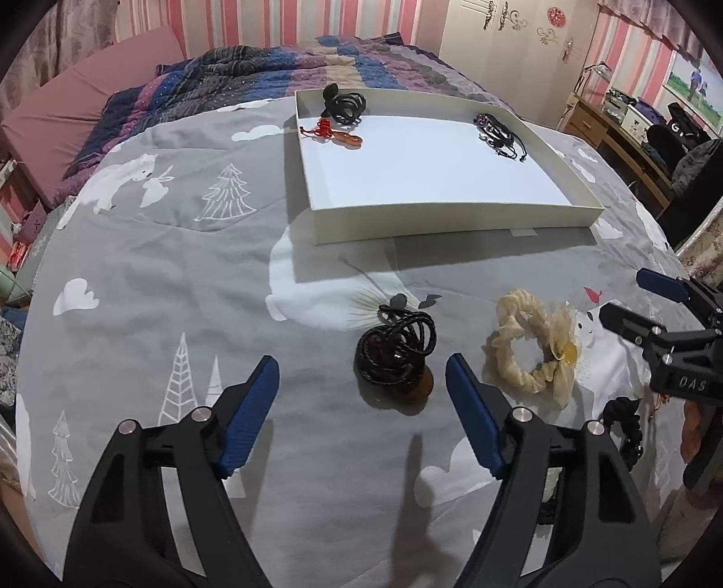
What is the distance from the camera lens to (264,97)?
2.689 ft

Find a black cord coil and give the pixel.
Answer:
[344, 106]

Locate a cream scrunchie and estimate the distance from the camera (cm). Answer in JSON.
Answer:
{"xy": [531, 346], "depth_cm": 16.6}

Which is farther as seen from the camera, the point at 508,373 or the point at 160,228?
the point at 160,228

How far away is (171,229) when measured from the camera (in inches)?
7.49

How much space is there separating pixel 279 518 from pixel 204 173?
29.0cm

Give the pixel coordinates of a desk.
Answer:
(618, 130)

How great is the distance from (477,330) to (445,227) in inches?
3.23

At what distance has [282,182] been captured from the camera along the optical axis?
0.749 ft

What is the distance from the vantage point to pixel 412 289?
0.18 m

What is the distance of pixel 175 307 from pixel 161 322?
1.5cm

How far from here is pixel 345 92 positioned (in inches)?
11.40

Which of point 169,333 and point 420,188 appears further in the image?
point 420,188

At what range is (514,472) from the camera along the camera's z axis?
0.155ft

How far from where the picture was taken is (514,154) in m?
0.31

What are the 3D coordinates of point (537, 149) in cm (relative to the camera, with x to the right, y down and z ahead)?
(25.6, -20.1, 30.7)

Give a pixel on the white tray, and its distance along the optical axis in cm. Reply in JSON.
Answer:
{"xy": [452, 217], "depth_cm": 19.5}

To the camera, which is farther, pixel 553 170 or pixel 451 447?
pixel 553 170

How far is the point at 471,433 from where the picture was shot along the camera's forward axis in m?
0.08

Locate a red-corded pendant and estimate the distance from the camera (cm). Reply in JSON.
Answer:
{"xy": [336, 133], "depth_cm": 26.5}

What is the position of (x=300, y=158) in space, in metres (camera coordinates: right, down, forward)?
(-0.059, -0.127, 0.249)

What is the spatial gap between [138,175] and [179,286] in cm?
19.7

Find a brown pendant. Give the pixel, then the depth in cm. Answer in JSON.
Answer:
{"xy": [397, 358], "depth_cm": 14.1}
